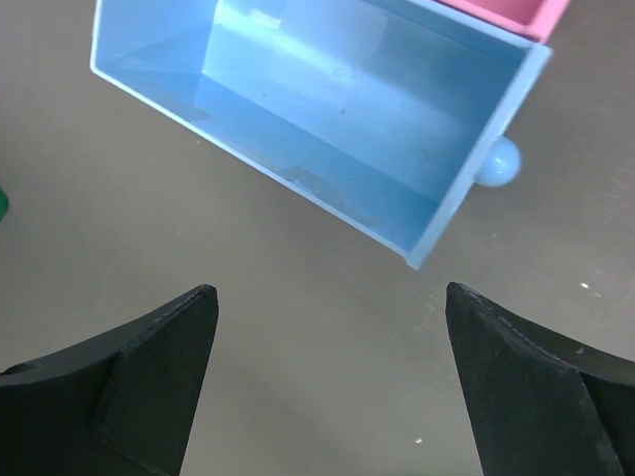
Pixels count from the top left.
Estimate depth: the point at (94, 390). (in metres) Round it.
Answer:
about 0.07 metres
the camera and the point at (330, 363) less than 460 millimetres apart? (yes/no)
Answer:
yes
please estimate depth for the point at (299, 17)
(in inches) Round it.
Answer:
about 8 inches
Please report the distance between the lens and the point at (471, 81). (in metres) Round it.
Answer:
about 0.18 metres
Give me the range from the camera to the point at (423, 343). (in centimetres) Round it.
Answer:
about 22 centimetres
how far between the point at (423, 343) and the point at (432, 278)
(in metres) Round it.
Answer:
about 0.04 metres
